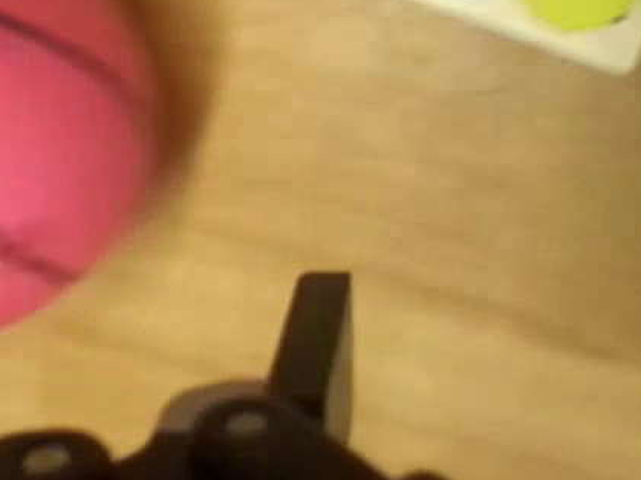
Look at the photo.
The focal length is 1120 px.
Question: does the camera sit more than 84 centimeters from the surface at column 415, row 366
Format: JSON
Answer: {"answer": false}

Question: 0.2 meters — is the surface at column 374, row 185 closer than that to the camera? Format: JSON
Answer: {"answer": false}

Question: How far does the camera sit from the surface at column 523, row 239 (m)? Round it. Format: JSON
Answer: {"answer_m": 0.35}

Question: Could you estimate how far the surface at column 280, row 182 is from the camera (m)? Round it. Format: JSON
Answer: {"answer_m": 0.37}

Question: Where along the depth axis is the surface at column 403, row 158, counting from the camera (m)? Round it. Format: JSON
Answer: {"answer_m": 0.35}

